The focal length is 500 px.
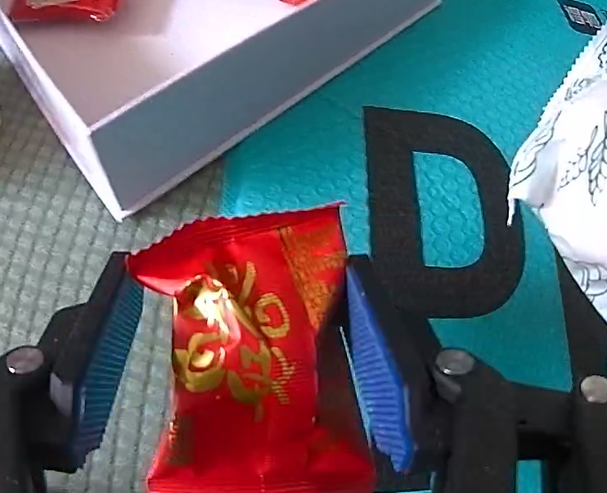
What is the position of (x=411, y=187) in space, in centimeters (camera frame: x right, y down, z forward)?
(5.0, -2.6, 22.7)

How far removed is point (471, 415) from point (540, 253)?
6.85 inches

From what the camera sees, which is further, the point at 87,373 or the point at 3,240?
the point at 3,240

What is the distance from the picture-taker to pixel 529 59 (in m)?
0.273

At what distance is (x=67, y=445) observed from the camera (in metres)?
0.069

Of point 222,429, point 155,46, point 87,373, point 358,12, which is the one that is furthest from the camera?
point 155,46

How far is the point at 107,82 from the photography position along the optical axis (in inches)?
8.83

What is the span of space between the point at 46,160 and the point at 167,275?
14.1 centimetres

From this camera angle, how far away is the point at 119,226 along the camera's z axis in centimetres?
20.2

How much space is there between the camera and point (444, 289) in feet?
0.691

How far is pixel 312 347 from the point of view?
0.106m

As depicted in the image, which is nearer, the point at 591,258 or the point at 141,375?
the point at 591,258

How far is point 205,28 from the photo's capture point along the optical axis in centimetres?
24.3

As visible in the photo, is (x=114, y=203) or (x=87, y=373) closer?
(x=87, y=373)

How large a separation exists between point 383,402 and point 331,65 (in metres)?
0.183

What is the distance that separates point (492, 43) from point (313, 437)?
25.7cm

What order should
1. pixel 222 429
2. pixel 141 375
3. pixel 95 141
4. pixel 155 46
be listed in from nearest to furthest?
1. pixel 222 429
2. pixel 95 141
3. pixel 141 375
4. pixel 155 46

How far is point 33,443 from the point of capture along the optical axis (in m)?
0.067

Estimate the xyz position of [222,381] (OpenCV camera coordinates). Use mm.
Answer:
(-16, 28, 101)

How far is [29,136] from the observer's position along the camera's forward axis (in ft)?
0.690

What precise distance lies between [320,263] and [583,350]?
0.539ft

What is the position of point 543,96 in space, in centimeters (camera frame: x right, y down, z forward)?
(14.3, -7.9, 26.2)

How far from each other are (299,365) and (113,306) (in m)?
0.040
